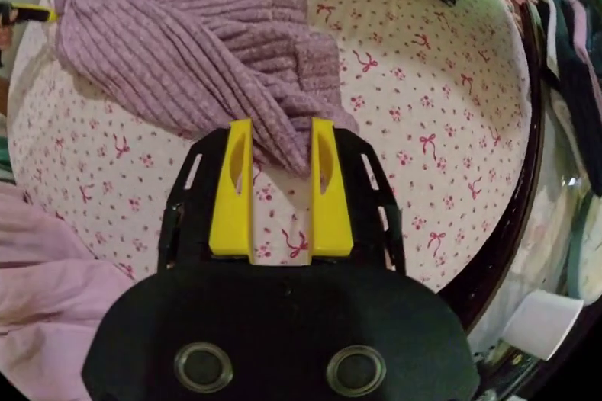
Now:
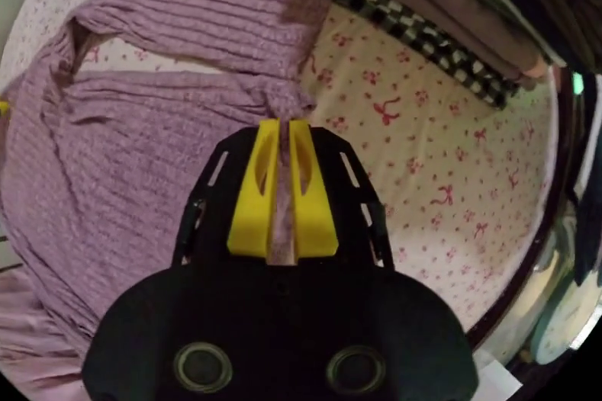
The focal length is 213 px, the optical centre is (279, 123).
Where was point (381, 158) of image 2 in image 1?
[364, 9]
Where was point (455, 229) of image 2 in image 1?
[439, 70]
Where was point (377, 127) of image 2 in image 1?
out of view
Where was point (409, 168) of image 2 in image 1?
[386, 18]
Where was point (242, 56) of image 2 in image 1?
moved
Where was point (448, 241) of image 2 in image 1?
[436, 77]
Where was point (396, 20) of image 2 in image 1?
out of view
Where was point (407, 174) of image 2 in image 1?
[385, 21]
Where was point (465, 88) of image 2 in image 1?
out of view
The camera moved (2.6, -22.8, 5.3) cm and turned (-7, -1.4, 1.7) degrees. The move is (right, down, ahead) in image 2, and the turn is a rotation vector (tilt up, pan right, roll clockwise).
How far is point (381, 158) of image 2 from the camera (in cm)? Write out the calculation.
In image 1: (364, 9)
Lens distortion: too large to triangulate
Estimated depth: about 18.7 cm
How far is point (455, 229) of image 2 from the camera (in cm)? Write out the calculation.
In image 1: (439, 70)
Lens distortion: too large to triangulate
Estimated depth: about 17.3 cm
